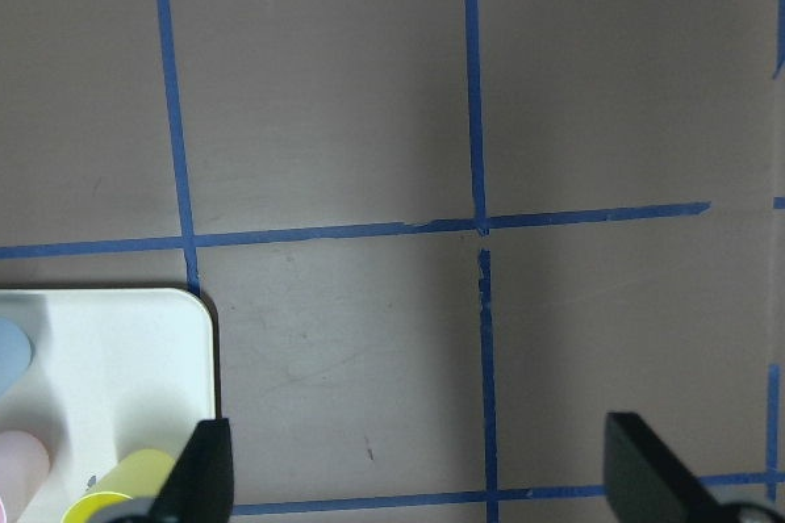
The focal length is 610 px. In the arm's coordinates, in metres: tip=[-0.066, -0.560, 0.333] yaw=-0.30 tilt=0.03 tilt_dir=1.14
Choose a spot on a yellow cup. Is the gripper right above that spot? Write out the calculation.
Yellow cup: pixel (141, 473)
Spot straight below the gripper: (384, 246)
Gap right in the picture: about -0.194 m
Gap up in the picture: about -0.172 m
Picture right, in the arm's axes = (cos(yaw), sin(yaw)) = (cos(-0.30), sin(-0.30)) = (0.955, -0.296)
Picture up, in the arm's axes = (-sin(yaw), cos(yaw)) = (0.296, 0.955)
Move = gap right * picture right + gap up * picture up = -0.194 * (0.955, -0.296) + (-0.172) * (0.296, 0.955) = (-0.236, -0.107) m
Goal = tip + move = (-0.066, -0.560) + (-0.236, -0.107) = (-0.302, -0.667) m
Length of the move = sqrt((-0.236)^2 + (-0.107)^2) = 0.259 m
Lined up (within 0.02 m)? 0.259 >= 0.02, so no
